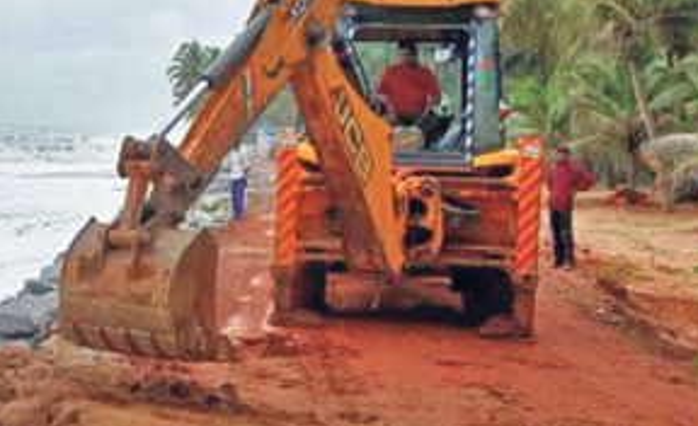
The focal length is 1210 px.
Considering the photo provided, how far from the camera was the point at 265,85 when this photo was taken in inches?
282

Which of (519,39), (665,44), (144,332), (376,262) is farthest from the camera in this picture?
(519,39)

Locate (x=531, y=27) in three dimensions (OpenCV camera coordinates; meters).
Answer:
(5.72, -5.80, 38.90)

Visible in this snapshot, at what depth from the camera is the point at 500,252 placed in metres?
9.82

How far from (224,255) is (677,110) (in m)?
19.3

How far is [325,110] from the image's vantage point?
8008 mm

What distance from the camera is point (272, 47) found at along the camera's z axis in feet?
23.8

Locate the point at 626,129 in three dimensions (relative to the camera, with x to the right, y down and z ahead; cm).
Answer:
(726, -217, 3246)

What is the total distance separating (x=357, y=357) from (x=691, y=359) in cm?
333

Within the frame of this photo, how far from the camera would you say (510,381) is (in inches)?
336

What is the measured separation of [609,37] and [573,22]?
2552mm

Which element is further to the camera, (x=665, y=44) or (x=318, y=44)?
(x=665, y=44)

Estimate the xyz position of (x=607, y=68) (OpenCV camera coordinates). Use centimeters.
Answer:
(676, -377, 3259)

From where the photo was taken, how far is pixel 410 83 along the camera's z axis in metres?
10.7

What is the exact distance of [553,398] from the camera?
26.6 ft

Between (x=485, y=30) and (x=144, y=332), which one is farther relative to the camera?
(x=485, y=30)

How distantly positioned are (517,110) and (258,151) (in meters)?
22.8

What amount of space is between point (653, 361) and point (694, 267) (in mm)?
9591

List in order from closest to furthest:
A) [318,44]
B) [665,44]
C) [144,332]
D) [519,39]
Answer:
[144,332]
[318,44]
[665,44]
[519,39]

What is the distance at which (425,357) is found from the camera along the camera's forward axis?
921 centimetres

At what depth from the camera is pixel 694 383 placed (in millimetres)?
9353

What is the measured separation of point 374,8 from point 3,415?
5461 millimetres

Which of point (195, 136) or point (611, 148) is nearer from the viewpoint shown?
point (195, 136)
